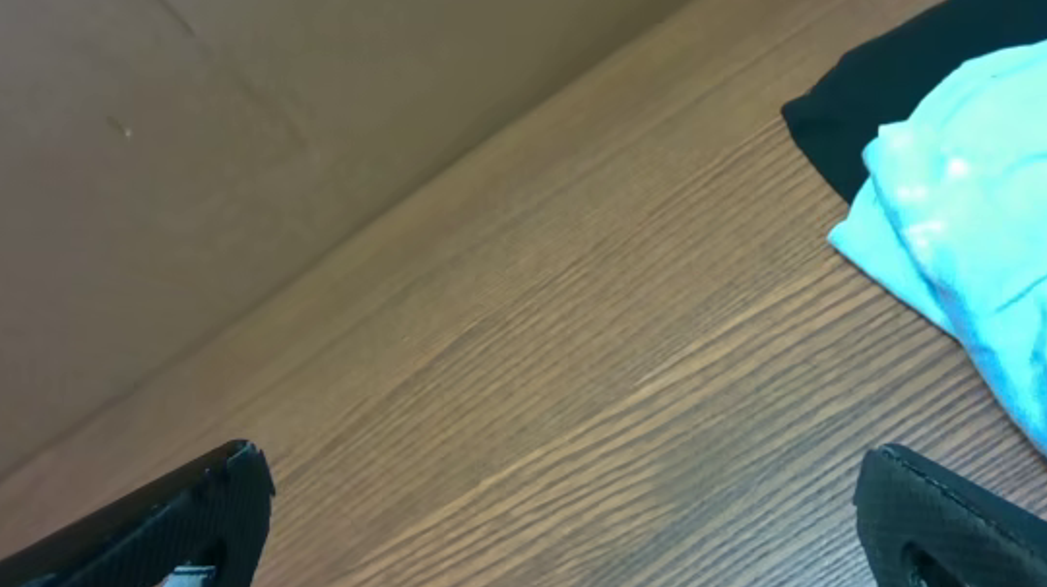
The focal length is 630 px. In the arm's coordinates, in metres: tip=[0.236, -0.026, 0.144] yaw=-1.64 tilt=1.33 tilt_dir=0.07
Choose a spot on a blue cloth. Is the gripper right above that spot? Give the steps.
Blue cloth: pixel (1015, 225)
Where the gripper would land: below the picture
Offset right in the picture ≈ 0.117 m
Offset up in the picture ≈ 0.134 m
Picture right, in the arm's axes = (cos(yaw), sin(yaw)) = (cos(-1.64), sin(-1.64)) = (-0.069, -0.998)
Picture up, in the arm's axes = (-sin(yaw), cos(yaw)) = (0.998, -0.069)
Move = offset right × picture right + offset up × picture up = 0.117 × (-0.069, -0.998) + 0.134 × (0.998, -0.069) = (0.126, -0.126) m
Target = tip + move = (0.236, -0.026) + (0.126, -0.126) = (0.362, -0.152) m
Distance to move = √(0.126² + (-0.126)²) = 0.178 m
Lined up (within 0.02 m)? 0.178 ≥ 0.02, so no
